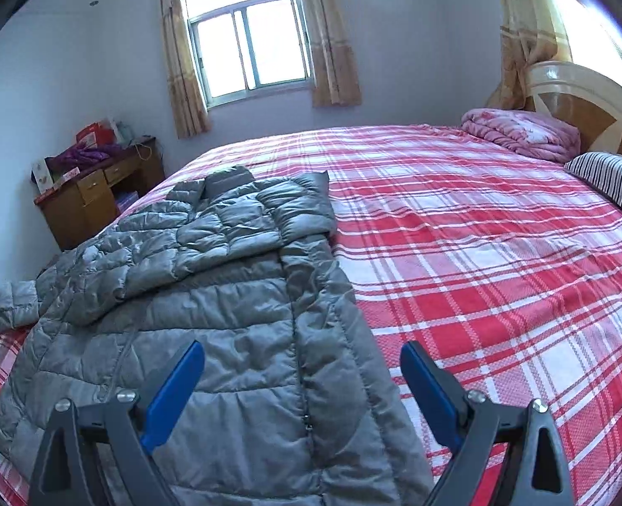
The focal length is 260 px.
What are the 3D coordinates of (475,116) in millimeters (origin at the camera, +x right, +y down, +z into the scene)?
(847, -713, 987)

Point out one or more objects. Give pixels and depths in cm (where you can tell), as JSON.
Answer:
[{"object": "pink folded quilt", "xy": [522, 132]}, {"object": "red plaid bed", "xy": [476, 254], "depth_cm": 26.7}, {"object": "grey quilted puffer jacket", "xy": [232, 304], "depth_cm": 22.3}]

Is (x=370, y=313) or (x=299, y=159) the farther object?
(x=299, y=159)

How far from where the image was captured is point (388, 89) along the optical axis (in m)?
1.823

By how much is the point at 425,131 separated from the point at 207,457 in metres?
1.351

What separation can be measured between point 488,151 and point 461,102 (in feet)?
5.467

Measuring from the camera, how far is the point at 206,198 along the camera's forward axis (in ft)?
1.694

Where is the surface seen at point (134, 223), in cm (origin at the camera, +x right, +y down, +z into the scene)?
(-34.3, -6.3, 41.6)

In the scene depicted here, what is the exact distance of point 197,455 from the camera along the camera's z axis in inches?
4.46

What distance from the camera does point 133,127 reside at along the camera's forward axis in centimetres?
191.4

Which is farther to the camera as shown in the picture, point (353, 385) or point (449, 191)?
point (449, 191)

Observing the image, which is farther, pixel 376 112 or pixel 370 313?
pixel 376 112

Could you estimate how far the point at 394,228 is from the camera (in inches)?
13.49

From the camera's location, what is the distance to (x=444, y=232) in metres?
0.317

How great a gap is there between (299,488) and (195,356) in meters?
0.096

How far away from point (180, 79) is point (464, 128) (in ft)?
7.220

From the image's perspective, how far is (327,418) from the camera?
131mm

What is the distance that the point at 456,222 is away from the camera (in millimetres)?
333
